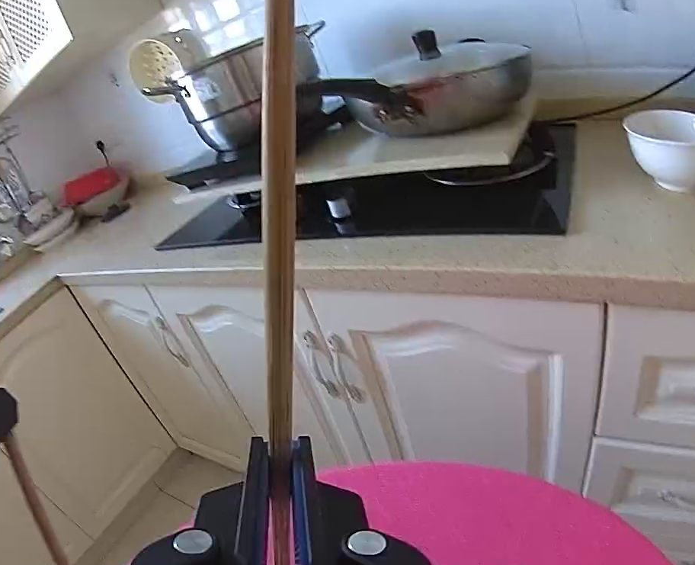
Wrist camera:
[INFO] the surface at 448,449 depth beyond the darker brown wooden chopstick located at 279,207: 64cm.
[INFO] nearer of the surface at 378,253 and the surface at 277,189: The surface at 277,189.
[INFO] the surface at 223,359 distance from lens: 91cm.
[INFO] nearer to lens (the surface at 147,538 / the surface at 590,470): The surface at 590,470.
